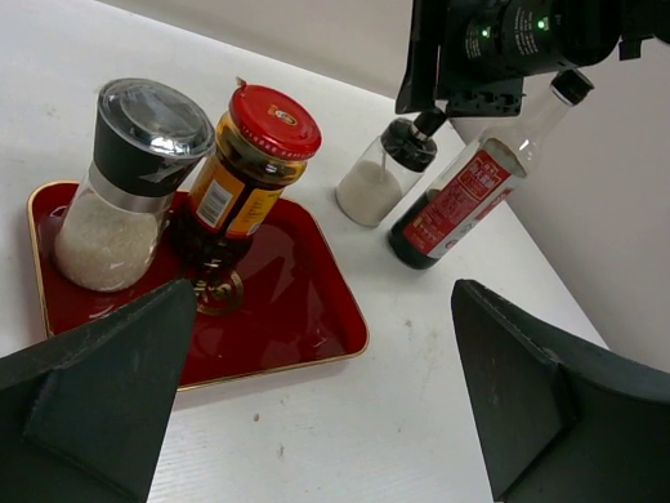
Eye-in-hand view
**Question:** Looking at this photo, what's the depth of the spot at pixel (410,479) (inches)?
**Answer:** 14.9

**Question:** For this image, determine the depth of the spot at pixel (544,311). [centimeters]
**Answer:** 66.3

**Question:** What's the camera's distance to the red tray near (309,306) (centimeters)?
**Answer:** 42.9

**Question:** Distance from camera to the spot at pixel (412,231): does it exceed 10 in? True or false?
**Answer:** true

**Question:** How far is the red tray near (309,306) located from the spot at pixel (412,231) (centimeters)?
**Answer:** 16.1

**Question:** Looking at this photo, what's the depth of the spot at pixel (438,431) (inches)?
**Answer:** 16.7

